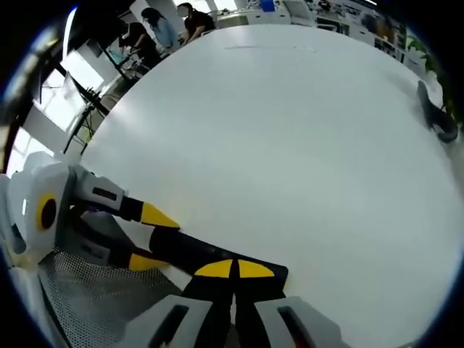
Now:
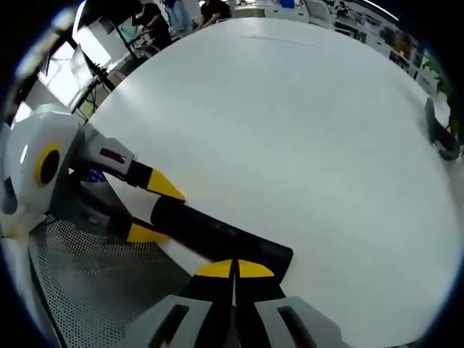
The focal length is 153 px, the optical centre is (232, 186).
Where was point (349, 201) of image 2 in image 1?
[346, 208]
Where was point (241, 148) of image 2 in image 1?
[227, 169]
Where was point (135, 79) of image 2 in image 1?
[125, 105]
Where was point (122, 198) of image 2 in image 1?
[122, 226]
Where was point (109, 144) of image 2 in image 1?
[100, 183]
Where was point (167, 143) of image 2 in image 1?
[158, 171]
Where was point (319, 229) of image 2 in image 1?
[315, 243]
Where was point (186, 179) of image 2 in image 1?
[178, 206]
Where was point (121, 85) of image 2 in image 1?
[112, 111]
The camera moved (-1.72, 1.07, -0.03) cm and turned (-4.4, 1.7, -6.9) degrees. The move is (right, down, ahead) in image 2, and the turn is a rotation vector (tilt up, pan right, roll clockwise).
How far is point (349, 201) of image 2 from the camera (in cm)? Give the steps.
Match in image 1: (346, 208)
Lens distortion: too large to triangulate
Estimated depth: about 12.9 cm
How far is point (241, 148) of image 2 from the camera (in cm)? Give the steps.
Match in image 1: (227, 169)
Lens distortion: small
Without the rotation = (227, 169) rotated by (4.4, -1.7, 6.9) degrees = (225, 156)
Shift in x = 225 - 241 = -16 px
Pixels from centre = 225 - 232 = -7 px
Depth = (focal length * move right - pixels from centre * move ahead) / shift = (153 * (-1.72) - (-7) * (-0.03)) / (-16) = (-263.16 - 0.21) / (-16) = -263.37 / (-16) = 16.5 cm
